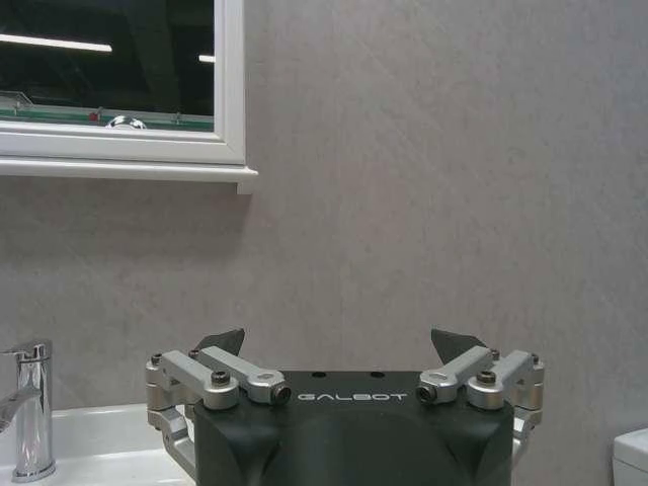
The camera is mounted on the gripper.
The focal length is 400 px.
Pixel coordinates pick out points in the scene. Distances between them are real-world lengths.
**Question:** Between pixel (x=365, y=217) and pixel (x=253, y=185), how far is it? Round it.
**Answer:** 23 cm.

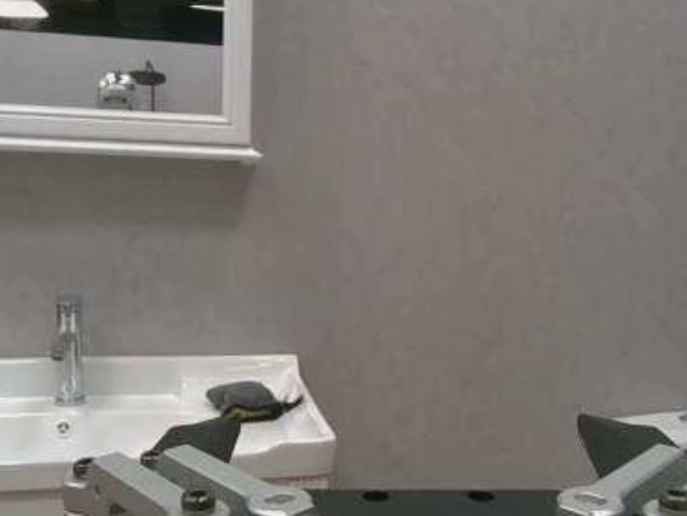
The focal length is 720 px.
**Question:** Between pixel (x=358, y=453) and pixel (x=241, y=292), how far is it? Round it.
**Answer:** 39 cm.

